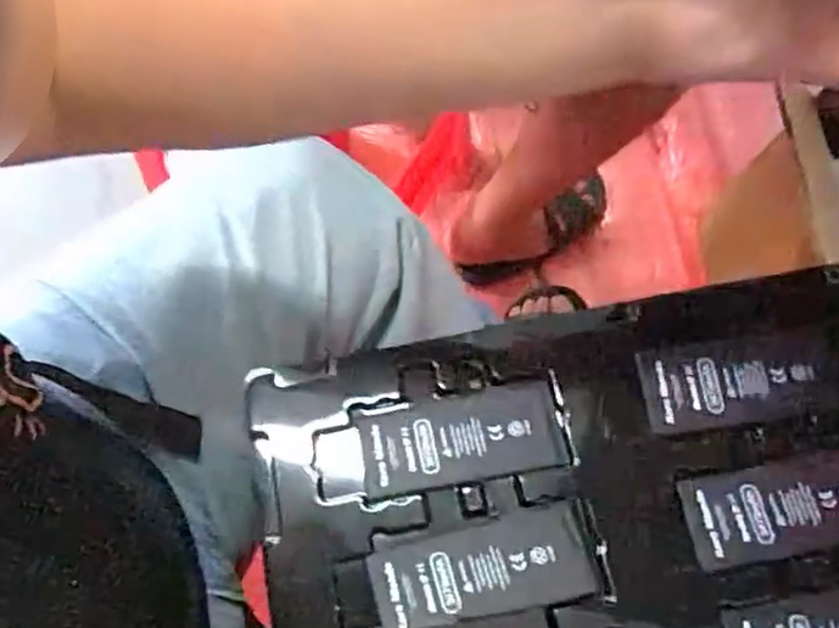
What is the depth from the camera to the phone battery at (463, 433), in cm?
37.9
